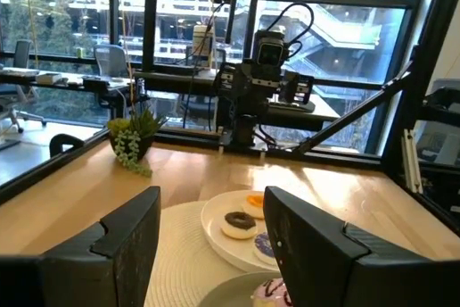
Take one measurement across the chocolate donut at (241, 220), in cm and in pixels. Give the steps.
True size ≈ 4.3 cm
Edges: (226, 216), (255, 224)
Size in pixels = √((255 - 226)² + (224 - 216)²) = 30 px
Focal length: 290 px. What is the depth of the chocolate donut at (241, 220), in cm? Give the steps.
Depth = focal length × true size / size in pixels = 290 × 4.3 / 30 = 41.6 cm
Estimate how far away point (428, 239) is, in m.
0.441
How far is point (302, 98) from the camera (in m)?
0.579
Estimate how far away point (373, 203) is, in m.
0.549
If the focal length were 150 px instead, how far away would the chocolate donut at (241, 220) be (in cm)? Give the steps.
Depth = focal length × true size / size in pixels = 150 × 4.3 / 30 = 21.5 cm
